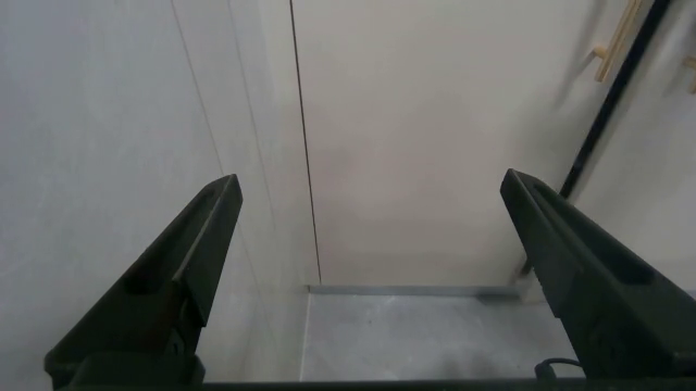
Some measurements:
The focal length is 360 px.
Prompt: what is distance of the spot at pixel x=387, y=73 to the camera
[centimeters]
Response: Approximately 41.9 centimeters.

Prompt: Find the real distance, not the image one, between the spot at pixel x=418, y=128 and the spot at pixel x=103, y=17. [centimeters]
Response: Approximately 38.6 centimeters.

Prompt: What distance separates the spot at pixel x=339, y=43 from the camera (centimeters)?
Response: Approximately 39.4 centimeters.

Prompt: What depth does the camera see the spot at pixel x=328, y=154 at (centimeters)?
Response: Approximately 49.2 centimeters.

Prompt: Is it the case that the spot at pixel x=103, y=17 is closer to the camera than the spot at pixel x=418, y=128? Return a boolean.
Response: True

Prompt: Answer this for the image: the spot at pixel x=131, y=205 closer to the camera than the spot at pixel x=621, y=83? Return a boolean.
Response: True

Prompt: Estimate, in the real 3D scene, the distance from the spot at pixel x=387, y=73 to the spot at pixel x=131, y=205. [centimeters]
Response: Approximately 33.9 centimeters.

